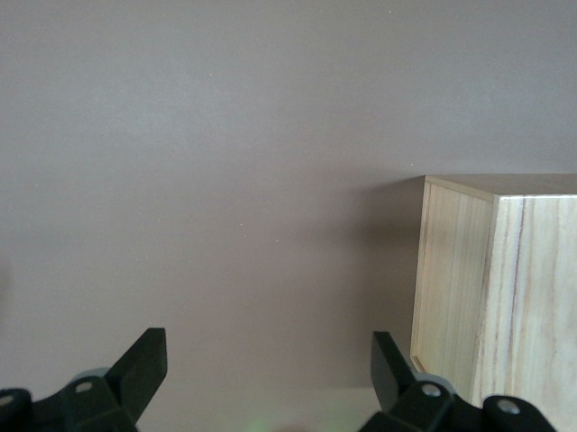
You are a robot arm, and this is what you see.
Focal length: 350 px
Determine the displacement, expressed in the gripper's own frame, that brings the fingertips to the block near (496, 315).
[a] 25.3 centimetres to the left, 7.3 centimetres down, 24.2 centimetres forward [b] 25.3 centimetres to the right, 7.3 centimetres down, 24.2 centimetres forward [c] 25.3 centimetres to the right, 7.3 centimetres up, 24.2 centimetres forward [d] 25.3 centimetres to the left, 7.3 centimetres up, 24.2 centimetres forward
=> b
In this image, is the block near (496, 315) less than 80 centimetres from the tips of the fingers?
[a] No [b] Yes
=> b
